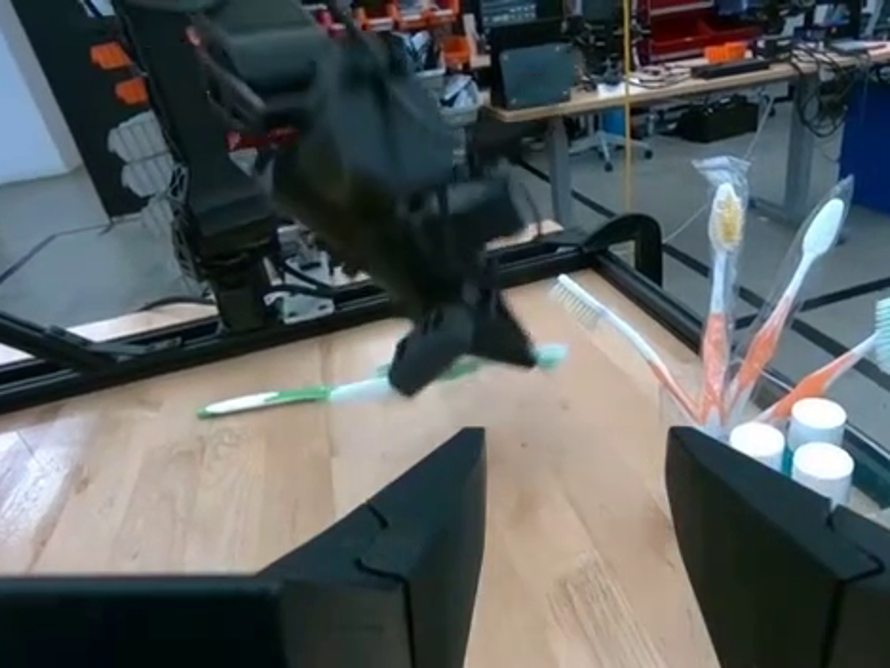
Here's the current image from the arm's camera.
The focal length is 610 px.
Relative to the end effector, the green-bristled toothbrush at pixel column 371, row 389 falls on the left.
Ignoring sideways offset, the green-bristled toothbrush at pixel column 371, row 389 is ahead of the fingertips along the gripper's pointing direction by 379 mm.
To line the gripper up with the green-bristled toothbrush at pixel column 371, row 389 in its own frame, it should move 135 mm to the left and 164 mm down.
